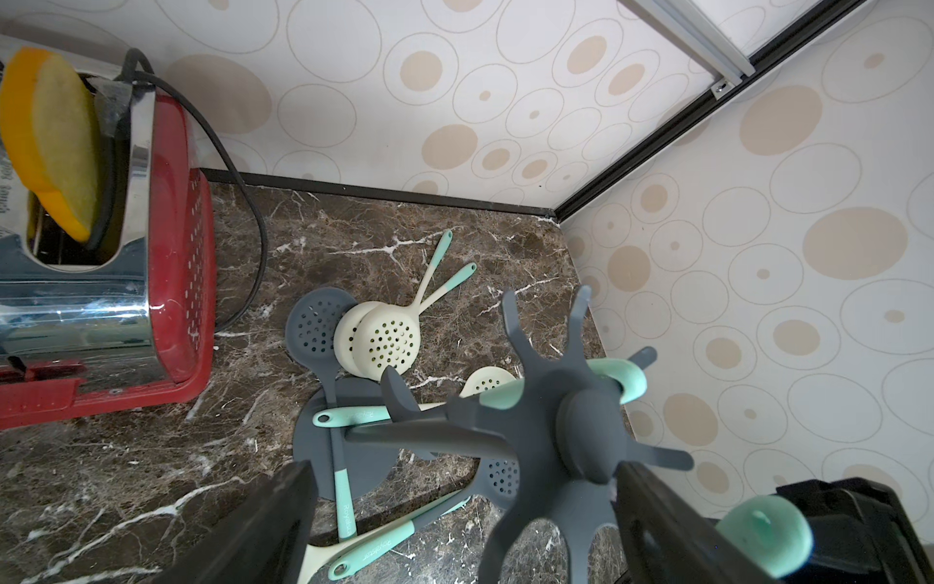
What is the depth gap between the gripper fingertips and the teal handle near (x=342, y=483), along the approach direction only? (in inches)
Roughly 7.6 inches.

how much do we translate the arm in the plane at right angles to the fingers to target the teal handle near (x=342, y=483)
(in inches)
Left by 5.8 inches; down by 11.3 inches.

